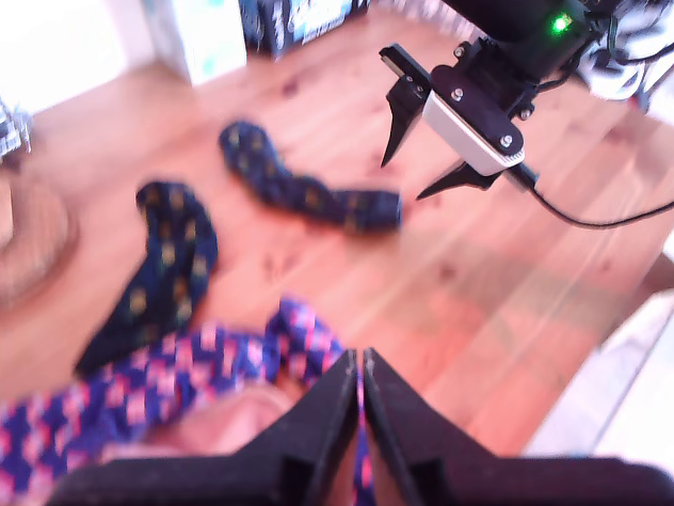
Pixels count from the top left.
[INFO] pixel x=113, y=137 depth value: 23.2 in
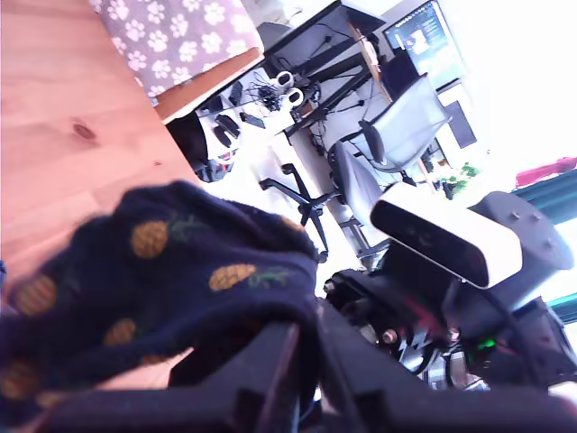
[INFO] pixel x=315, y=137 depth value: 124.0 in
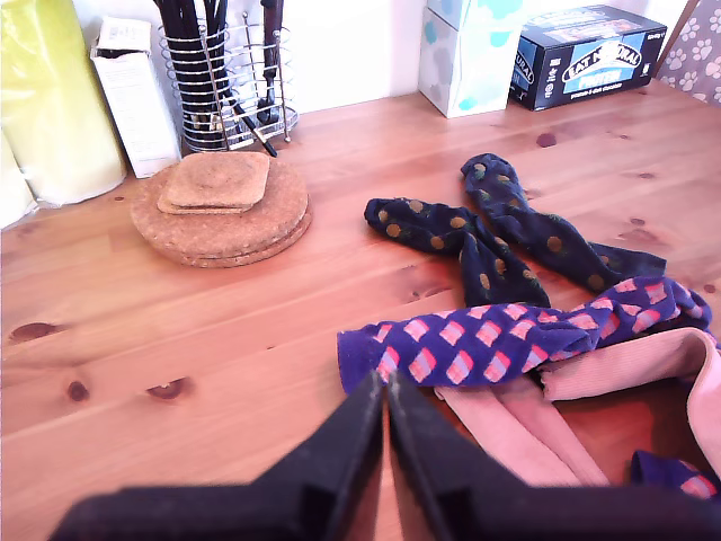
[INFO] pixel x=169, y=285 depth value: 19.1 in
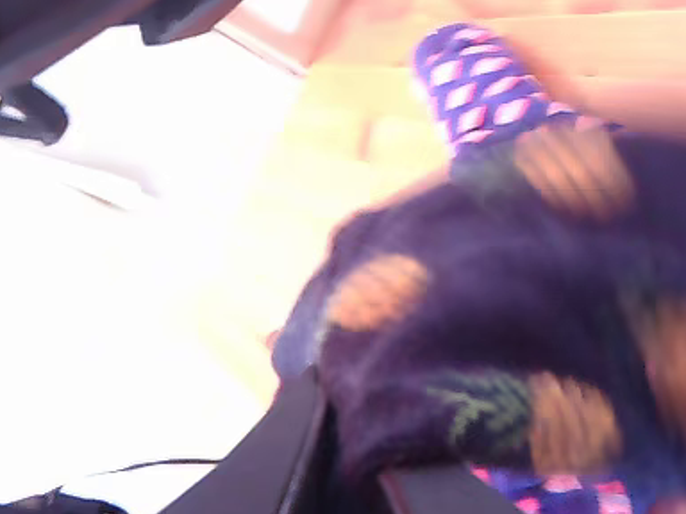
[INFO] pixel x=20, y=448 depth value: 81.1 in
